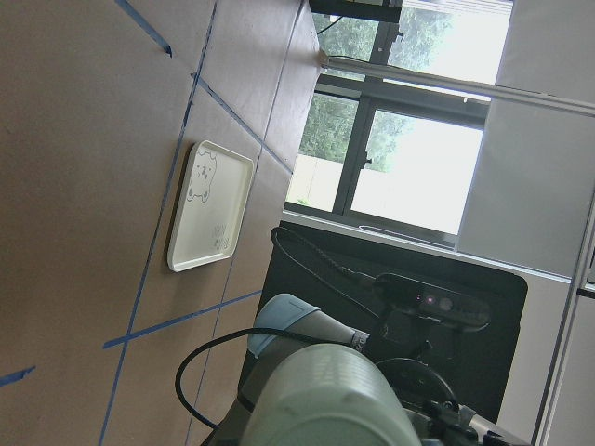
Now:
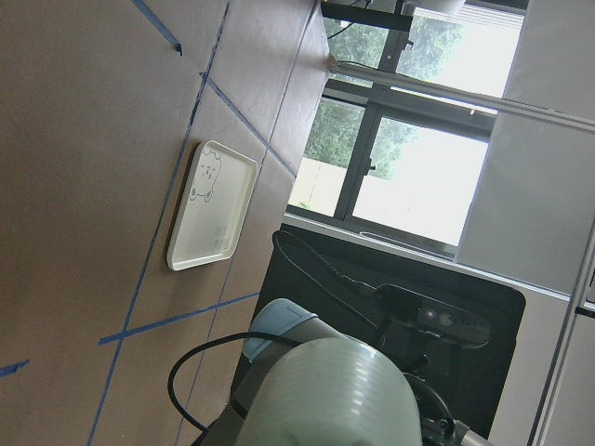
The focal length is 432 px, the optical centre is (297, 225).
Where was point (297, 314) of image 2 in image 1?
[299, 308]
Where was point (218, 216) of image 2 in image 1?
[217, 215]
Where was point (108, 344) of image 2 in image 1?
[113, 347]
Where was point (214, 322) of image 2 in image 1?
[218, 321]
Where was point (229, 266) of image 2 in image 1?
[230, 265]
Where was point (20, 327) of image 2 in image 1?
[25, 334]
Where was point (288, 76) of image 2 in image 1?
[280, 73]
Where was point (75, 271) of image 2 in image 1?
[77, 276]
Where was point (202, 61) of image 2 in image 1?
[192, 62]
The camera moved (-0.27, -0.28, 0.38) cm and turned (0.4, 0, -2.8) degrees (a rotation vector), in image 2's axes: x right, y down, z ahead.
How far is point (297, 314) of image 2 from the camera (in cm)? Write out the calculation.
Match in image 1: (299, 308)
Lens distortion: small
Without the rotation = (299, 308) rotated by (-0.4, 0, 2.8) degrees = (295, 311)
Disparity in y = 311 - 314 = -3 px, too small to triangulate
Depth by eye ≈ 45.5 cm
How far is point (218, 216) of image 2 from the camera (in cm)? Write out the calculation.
Match in image 1: (217, 215)
Lens distortion: small
Without the rotation = (217, 215) rotated by (-0.4, 0, 2.8) degrees = (218, 214)
Disparity in y = 214 - 216 = -2 px, too small to triangulate
Depth by eye ≈ 85.4 cm
